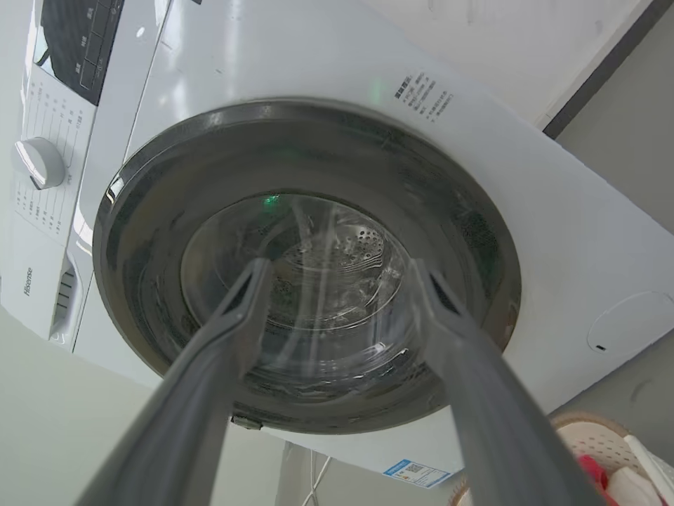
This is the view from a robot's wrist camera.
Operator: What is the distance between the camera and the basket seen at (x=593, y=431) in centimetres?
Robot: 41.3
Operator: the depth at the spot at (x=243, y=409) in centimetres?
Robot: 52.8
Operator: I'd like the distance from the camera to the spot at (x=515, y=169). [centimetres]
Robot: 34.8
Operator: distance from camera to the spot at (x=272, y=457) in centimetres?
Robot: 143.2
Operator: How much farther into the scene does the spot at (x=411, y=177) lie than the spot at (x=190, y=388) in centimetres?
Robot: 24.4
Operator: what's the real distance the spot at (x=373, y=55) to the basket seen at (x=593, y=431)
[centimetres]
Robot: 49.4
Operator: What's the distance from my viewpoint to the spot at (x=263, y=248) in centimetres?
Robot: 45.3
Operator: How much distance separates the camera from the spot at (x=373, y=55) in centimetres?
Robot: 30.4
